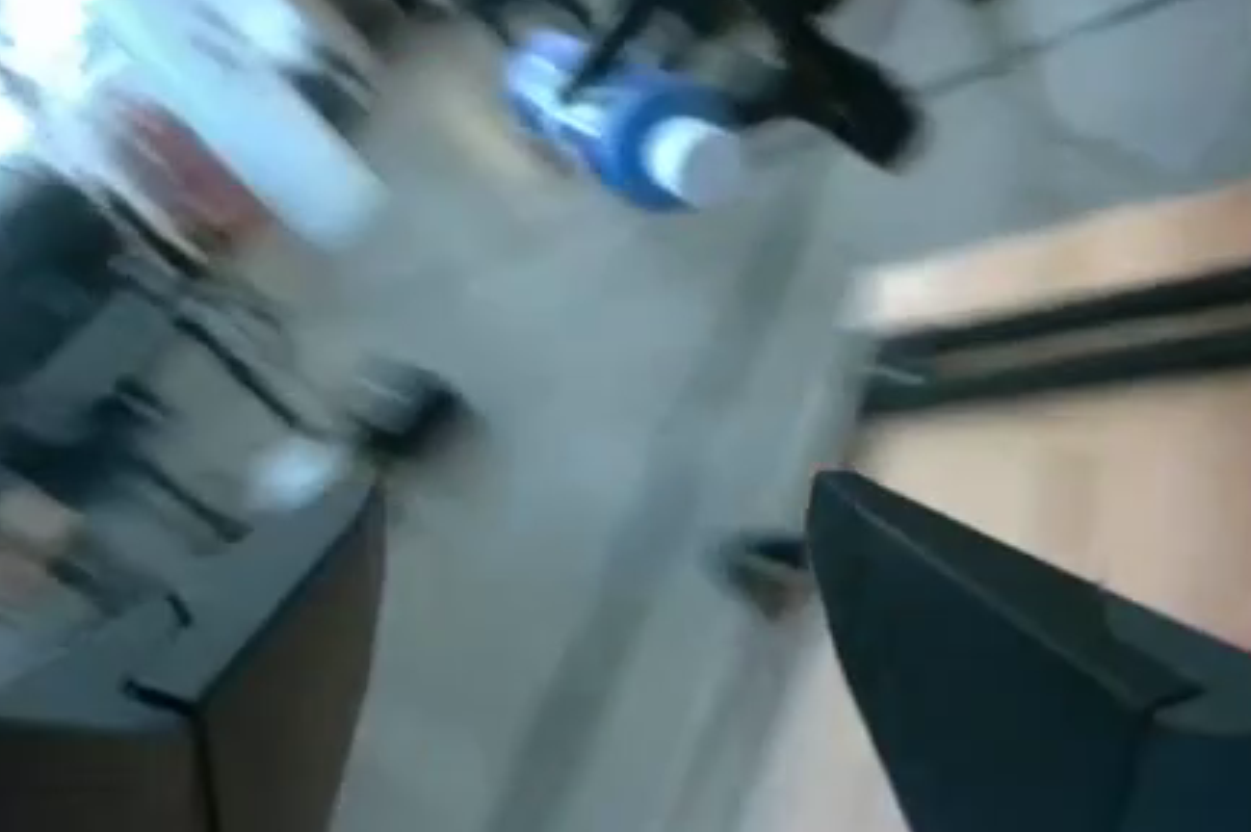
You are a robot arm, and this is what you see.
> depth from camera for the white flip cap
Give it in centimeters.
33.6
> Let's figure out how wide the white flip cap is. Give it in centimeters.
4.0
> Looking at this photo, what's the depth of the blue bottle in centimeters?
35.4
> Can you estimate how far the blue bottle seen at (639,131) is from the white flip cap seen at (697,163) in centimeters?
3.0
